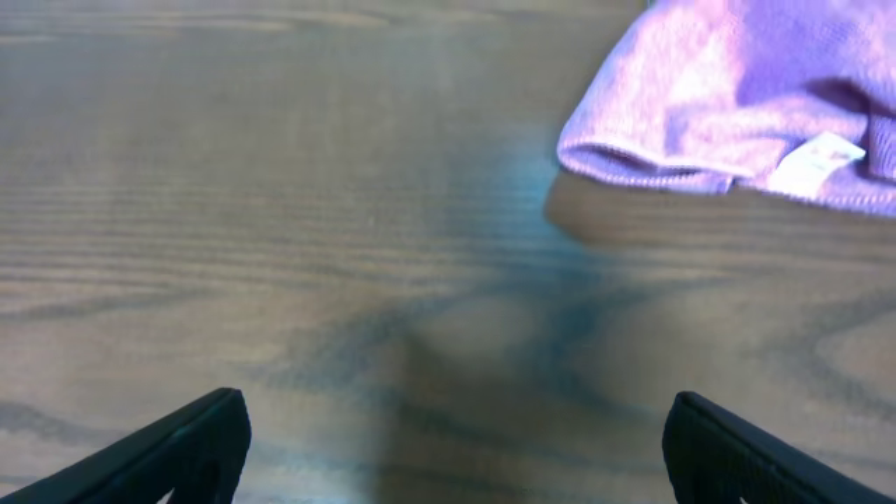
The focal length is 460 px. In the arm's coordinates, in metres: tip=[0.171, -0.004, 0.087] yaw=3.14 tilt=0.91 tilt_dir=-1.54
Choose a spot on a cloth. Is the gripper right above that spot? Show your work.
Cloth: at (741, 97)
Where the gripper would land: (457, 443)
Offset right in the picture ~ 0.147 m
Offset up in the picture ~ 0.164 m
Picture right, in the arm's axes = (cos(yaw), sin(yaw)) = (cos(3.14), sin(3.14)) = (-1.000, 0.002)
Picture up, in the arm's axes = (-sin(yaw), cos(yaw)) = (-0.002, -1.000)
Move = offset right * picture right + offset up * picture up = 0.147 * (-1.000, 0.002) + 0.164 * (-0.002, -1.000) = (-0.147, -0.164) m
Target = tip + move = (0.171, -0.004) + (-0.147, -0.164) = (0.024, -0.168) m
Length of the move = sqrt((-0.147)**2 + (-0.164)**2) = 0.220 m
Lined up (within 0.02 m)? 0.220 >= 0.02, so no
